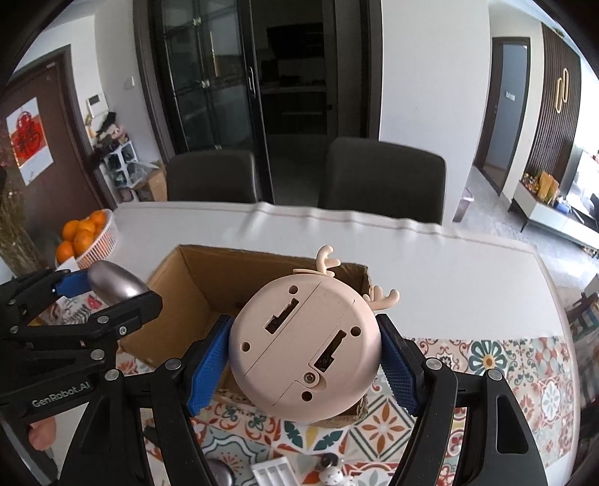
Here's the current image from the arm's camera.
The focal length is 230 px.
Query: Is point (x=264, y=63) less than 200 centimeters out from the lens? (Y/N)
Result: N.
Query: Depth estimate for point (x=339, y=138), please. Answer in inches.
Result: Point (x=339, y=138) sits about 24.7 inches away.
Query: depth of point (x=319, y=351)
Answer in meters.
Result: About 0.088 meters.
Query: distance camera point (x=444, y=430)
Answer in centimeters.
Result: 4.2 centimeters from the camera.
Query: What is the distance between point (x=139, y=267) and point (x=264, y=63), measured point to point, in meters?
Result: Best guess: 3.420 meters.
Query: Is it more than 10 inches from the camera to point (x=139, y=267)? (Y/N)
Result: Y.
